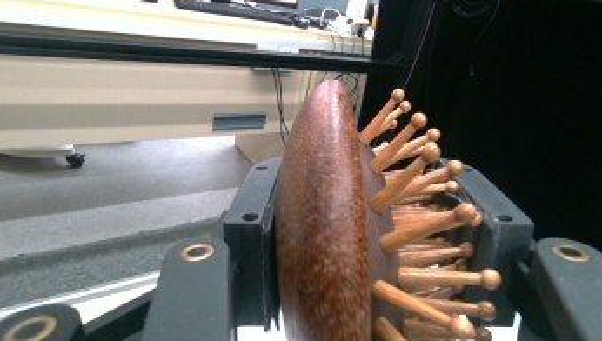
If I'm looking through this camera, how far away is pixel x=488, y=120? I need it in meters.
Maybe 1.243 m.

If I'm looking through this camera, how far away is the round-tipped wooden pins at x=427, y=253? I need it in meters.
Maybe 0.091 m.

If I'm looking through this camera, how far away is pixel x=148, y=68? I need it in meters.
Maybe 1.197 m.

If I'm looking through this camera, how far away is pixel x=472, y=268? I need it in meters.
Maybe 0.087 m.

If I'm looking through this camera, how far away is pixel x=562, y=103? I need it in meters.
Maybe 1.030 m.

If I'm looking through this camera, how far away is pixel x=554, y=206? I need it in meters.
Maybe 1.085 m.

